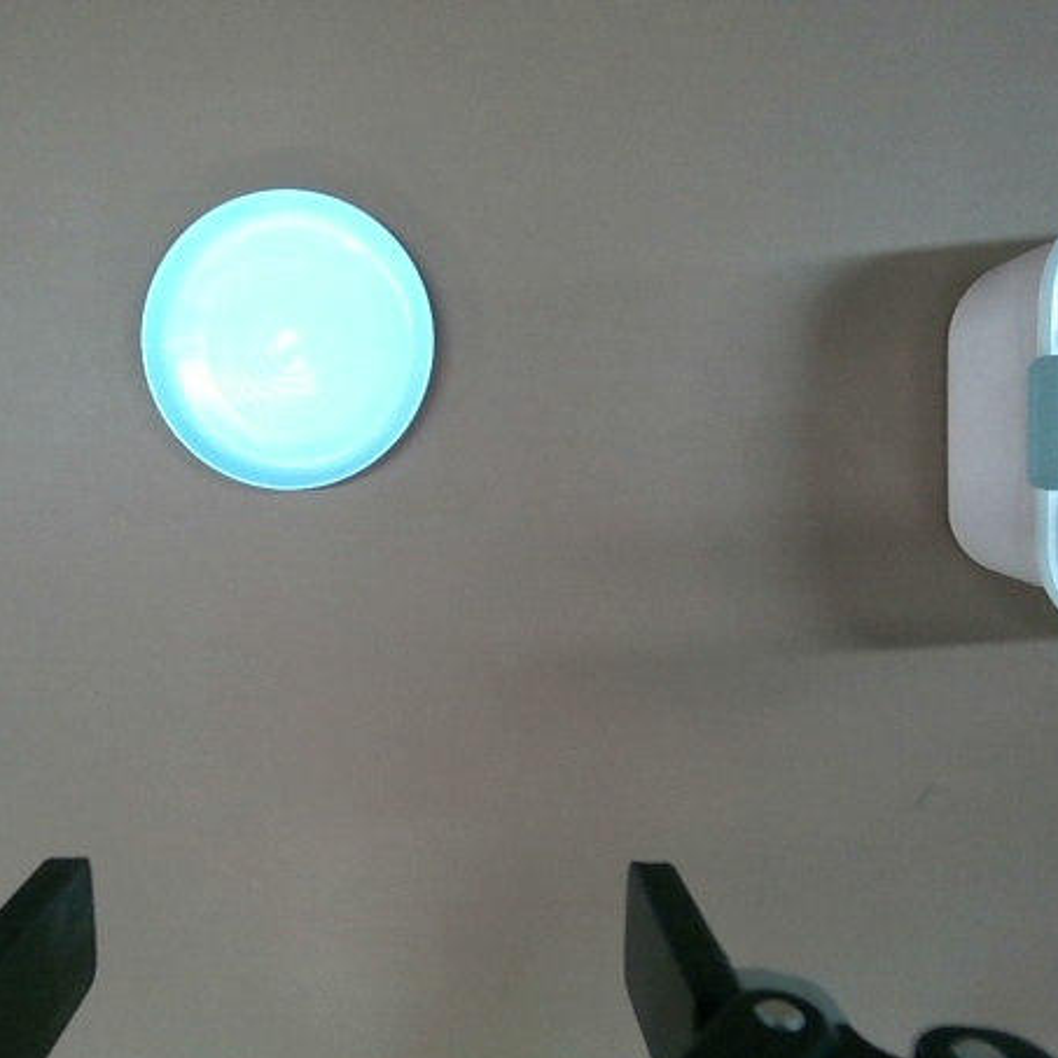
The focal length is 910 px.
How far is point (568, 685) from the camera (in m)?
0.615
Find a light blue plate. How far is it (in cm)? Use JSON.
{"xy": [286, 337], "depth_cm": 58.2}
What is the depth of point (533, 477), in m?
0.596
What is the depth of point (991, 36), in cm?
55.2
